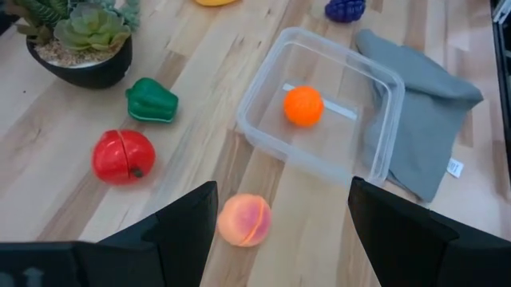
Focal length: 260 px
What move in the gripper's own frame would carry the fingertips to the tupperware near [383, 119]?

144 mm right; 23 mm down; 214 mm forward

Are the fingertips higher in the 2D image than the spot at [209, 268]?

Yes

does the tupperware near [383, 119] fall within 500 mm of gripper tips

Yes

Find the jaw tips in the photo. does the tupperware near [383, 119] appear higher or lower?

Higher

